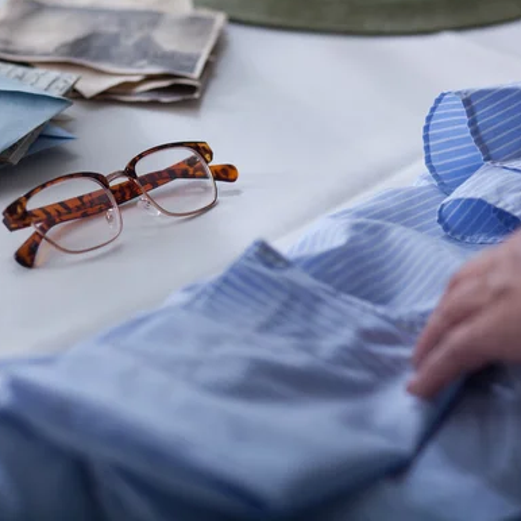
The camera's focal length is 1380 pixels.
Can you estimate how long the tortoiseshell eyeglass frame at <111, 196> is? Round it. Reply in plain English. The estimated length of the tortoiseshell eyeglass frame at <111, 196> is 15 centimeters.
